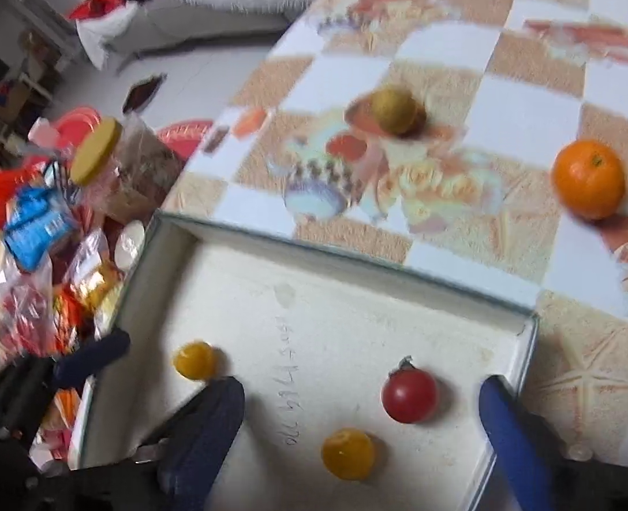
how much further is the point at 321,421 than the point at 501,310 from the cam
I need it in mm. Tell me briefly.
Measured from the camera, the point at 321,421 sits behind the point at 501,310 by 37 millimetres.
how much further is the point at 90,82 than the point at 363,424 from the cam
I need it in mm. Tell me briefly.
Measured from the camera, the point at 90,82 sits behind the point at 363,424 by 2383 millimetres.
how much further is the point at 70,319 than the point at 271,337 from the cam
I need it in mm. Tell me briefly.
Measured from the camera, the point at 70,319 sits behind the point at 271,337 by 246 millimetres.
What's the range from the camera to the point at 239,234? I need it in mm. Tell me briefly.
The point at 239,234 has a depth from the camera of 174 millimetres.
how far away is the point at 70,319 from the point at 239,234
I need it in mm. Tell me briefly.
Taking depth into account, the point at 239,234 and the point at 70,319 are 417 millimetres apart.
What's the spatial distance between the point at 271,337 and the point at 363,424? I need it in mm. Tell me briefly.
The point at 363,424 lies at a distance from the point at 271,337 of about 64 millimetres.
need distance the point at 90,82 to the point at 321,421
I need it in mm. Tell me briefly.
Straight-line distance, the point at 90,82 to the point at 321,421: 3600 millimetres.
